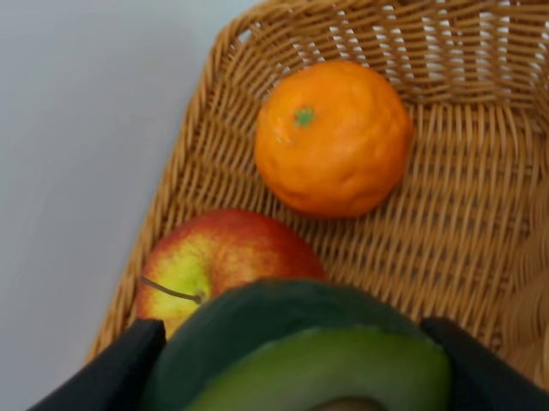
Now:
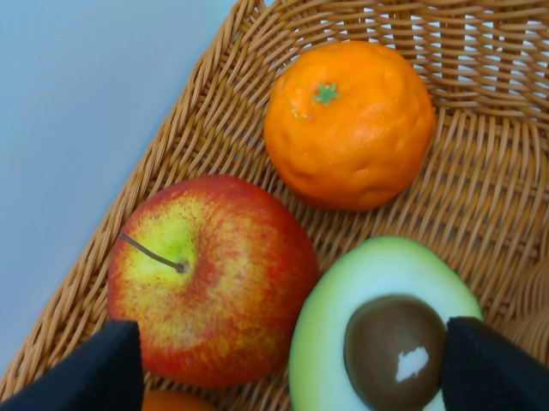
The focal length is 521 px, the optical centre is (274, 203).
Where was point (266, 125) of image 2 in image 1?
[256, 154]
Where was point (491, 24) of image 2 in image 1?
[446, 22]
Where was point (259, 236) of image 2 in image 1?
[262, 263]
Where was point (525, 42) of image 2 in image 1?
[482, 33]
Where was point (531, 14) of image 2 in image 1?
[480, 8]
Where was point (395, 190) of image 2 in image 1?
[384, 191]
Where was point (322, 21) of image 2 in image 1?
[294, 46]
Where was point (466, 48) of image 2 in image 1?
[429, 47]
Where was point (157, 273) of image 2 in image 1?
[178, 307]
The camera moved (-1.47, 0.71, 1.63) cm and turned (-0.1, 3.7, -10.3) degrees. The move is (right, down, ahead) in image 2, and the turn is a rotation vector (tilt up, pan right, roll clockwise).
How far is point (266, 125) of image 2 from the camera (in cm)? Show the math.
Match in image 1: (256, 154)
Lens distortion: small
Corrected for the turn = (256, 154) rotated by (0.1, -3.7, 10.3) degrees = (232, 147)
Disparity in x = 232 − 266 = -34 px
Pixels from centre = 232 − 274 = -42 px
Depth = (focal length × move right − pixels from centre × move ahead) ÷ disparity = (521 × (-1.47) − (-42) × 1.63) ÷ (-34) = (-765.87 − (-68.46)) ÷ (-34) = -697.41 ÷ (-34) = 20.5 cm
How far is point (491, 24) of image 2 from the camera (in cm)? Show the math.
Match in image 1: (446, 22)
Lens distortion: small
Corrected for the turn = (446, 22) rotated by (0.1, -3.7, 10.3) degrees = (438, 55)
Disparity in x = 438 − 491 = -53 px
Pixels from centre = 438 − 274 = 164 px
Depth = (focal length × move right − pixels from centre × move ahead) ÷ disparity = (521 × (-1.47) − 164 × 1.63) ÷ (-53) = (-765.87 − 267.32) ÷ (-53) = -1033.19 ÷ (-53) = 19.5 cm
